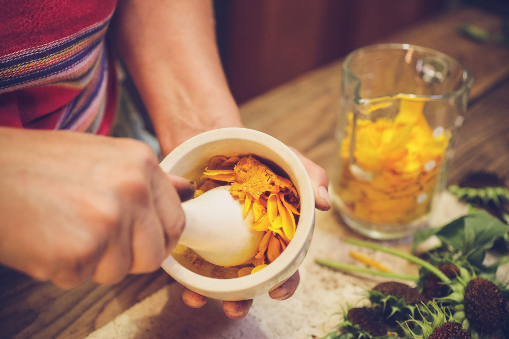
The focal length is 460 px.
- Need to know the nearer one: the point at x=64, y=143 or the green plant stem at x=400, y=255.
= point at x=64, y=143
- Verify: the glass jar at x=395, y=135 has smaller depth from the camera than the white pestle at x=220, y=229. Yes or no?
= no
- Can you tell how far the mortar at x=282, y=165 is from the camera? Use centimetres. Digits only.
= 28.3
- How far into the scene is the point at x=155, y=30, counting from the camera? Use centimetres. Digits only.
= 37.9
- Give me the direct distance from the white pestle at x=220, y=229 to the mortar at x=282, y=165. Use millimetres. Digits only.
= 54
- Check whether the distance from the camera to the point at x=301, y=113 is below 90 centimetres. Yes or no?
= yes
